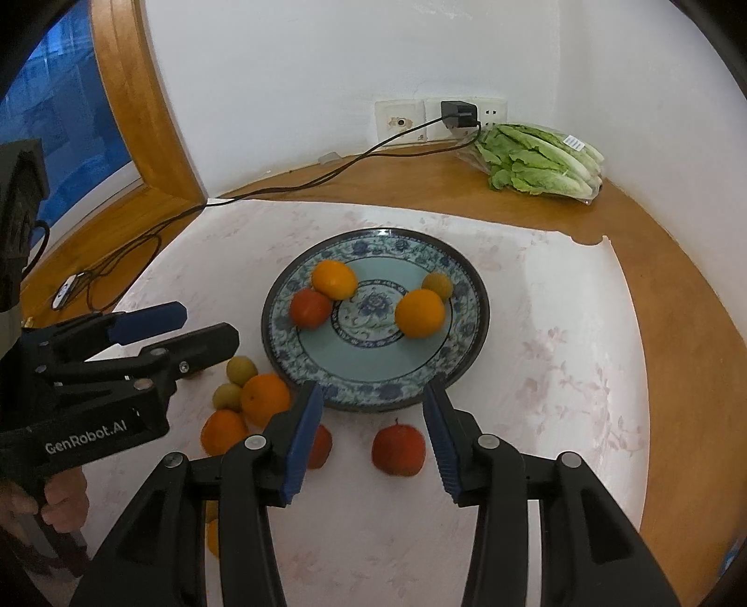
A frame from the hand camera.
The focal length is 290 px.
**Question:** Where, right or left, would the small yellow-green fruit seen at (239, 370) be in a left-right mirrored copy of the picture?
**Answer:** right

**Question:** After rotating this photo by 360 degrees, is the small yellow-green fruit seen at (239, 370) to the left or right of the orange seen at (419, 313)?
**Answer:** left

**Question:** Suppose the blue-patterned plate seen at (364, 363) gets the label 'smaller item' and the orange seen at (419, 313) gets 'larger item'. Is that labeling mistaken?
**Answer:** yes

